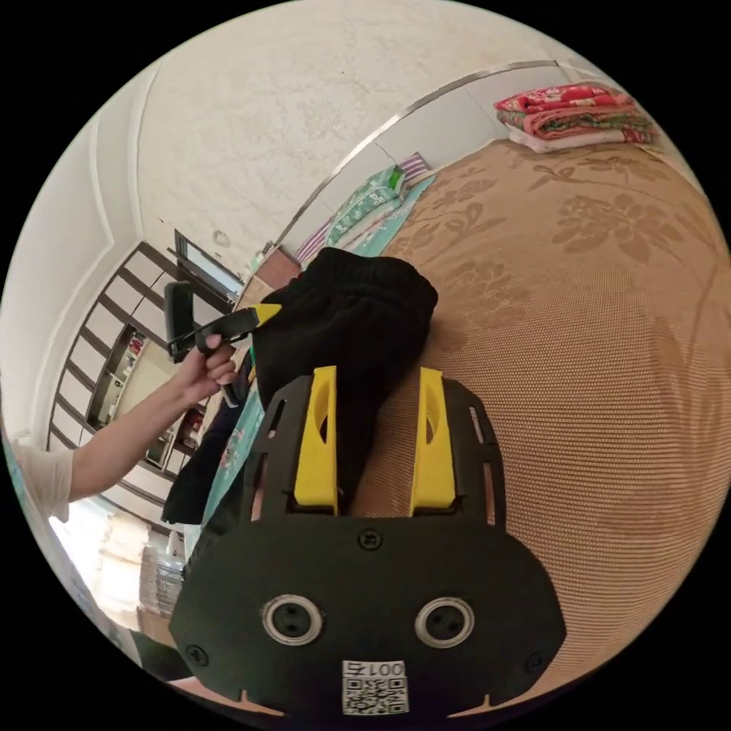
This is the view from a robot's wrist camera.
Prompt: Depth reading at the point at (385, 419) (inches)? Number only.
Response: 7.5

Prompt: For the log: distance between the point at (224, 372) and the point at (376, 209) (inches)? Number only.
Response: 31.0

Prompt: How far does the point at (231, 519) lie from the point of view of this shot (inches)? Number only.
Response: 10.8

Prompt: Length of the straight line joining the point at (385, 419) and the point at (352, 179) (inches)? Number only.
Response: 47.2

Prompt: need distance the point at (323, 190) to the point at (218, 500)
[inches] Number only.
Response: 56.0

